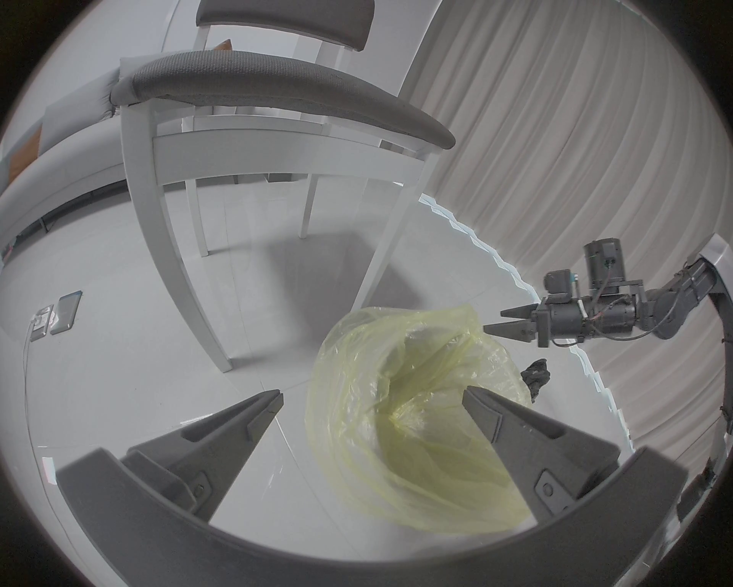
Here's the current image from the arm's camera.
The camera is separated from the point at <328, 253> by 664 mm.
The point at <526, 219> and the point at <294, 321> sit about 1444 mm from each other.
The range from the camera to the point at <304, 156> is 160 mm.
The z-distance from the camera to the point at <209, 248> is 509 mm.
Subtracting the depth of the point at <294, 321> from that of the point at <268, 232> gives 188 mm.
